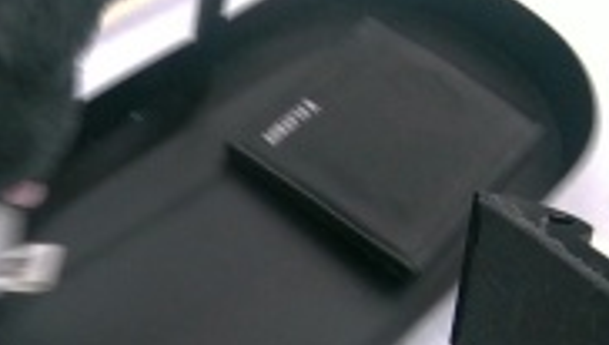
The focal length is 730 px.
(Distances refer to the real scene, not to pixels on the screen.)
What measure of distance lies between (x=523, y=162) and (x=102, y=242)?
18.8 cm

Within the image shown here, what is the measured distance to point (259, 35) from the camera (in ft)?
1.182

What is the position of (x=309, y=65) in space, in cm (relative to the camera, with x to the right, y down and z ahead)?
(0.0, -5.2, 37.0)

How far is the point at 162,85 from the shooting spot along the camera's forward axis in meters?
0.320

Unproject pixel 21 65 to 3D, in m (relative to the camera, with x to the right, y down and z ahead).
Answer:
(-0.074, -0.029, 0.182)

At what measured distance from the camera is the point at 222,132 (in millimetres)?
335

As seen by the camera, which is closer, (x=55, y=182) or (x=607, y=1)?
(x=55, y=182)

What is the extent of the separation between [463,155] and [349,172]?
0.052m

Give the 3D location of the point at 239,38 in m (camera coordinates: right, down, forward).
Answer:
(-0.032, -0.063, 0.351)

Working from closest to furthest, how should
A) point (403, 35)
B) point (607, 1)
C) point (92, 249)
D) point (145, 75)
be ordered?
point (92, 249), point (145, 75), point (403, 35), point (607, 1)

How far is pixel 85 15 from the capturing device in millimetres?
183

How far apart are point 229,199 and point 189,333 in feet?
0.216

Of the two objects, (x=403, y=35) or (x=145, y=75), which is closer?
(x=145, y=75)

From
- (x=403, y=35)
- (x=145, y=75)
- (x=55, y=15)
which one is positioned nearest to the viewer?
(x=55, y=15)

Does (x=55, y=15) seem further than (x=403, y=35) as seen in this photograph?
No

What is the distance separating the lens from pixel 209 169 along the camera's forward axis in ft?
1.053

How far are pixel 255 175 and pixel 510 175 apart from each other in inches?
4.32

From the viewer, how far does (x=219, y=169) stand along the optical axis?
322mm

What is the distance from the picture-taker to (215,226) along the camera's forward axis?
304mm

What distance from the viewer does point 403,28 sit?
1.311 feet

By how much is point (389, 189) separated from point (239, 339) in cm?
9.2

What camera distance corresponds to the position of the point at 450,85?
1.186 ft

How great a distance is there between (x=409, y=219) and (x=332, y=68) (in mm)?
86
